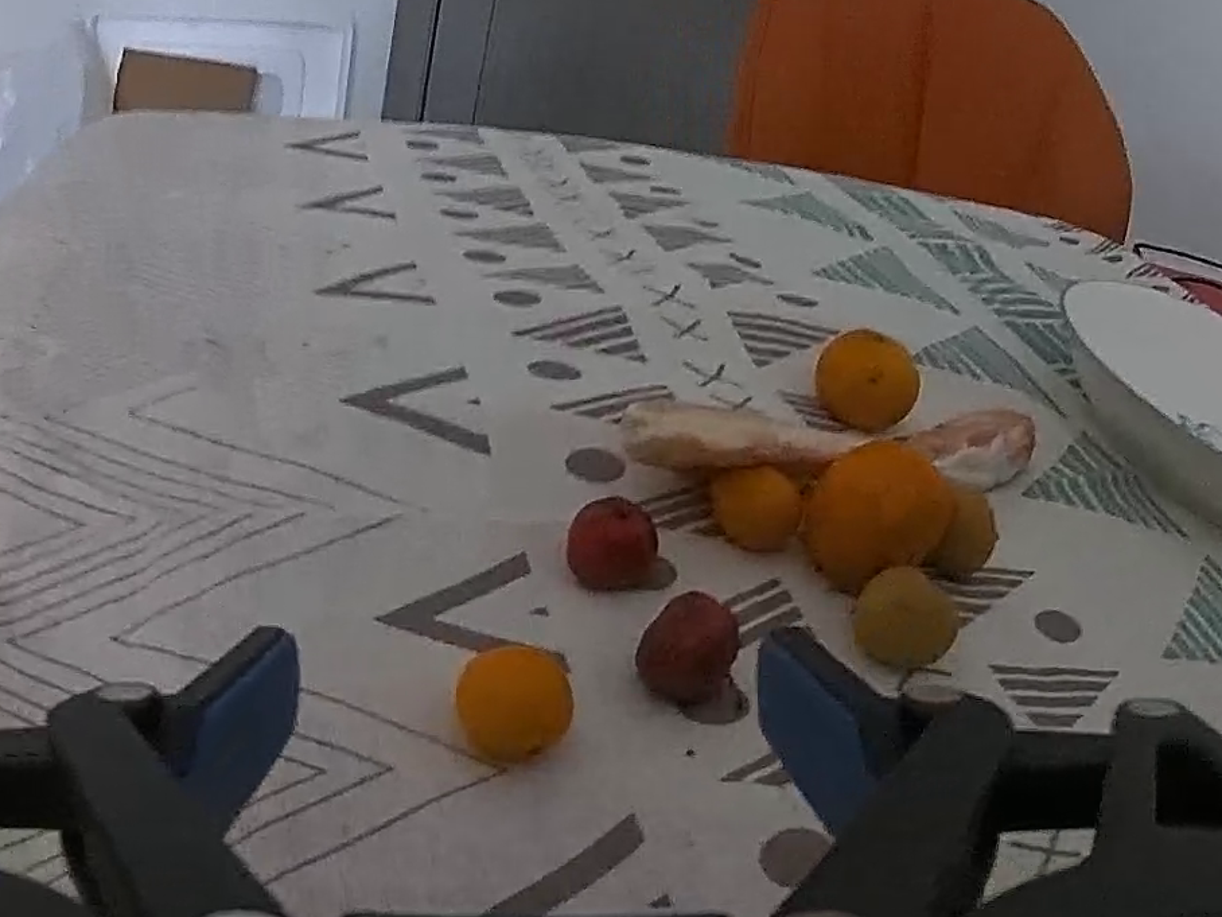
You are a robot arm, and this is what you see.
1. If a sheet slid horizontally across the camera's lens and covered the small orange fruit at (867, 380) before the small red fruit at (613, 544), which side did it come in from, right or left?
right
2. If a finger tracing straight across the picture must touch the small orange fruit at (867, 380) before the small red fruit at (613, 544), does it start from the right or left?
right
